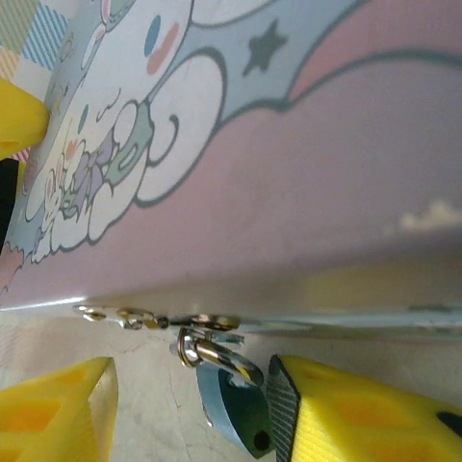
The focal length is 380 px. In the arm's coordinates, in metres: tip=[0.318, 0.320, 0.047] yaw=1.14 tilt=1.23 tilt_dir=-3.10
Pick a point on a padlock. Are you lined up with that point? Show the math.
Padlock: pixel (235, 409)
Spot straight below the gripper: (227, 379)
Gap right in the picture ≈ -0.002 m
Gap up in the picture ≈ -0.006 m
Picture right, in the arm's axes = (cos(yaw), sin(yaw)) = (cos(1.14), sin(1.14)) = (0.418, 0.909)
Picture up, in the arm's axes = (-sin(yaw), cos(yaw)) = (-0.909, 0.418)
Move = gap right × picture right + gap up × picture up = -0.002 × (0.418, 0.909) + (-0.006) × (-0.909, 0.418) = (0.005, -0.004) m
Goal = tip + move = (0.318, 0.320) + (0.005, -0.004) = (0.323, 0.316) m
Distance to move = √(0.005² + (-0.004)²) = 0.006 m
Lined up (within 0.02 m)? 0.006 < 0.02, so yes
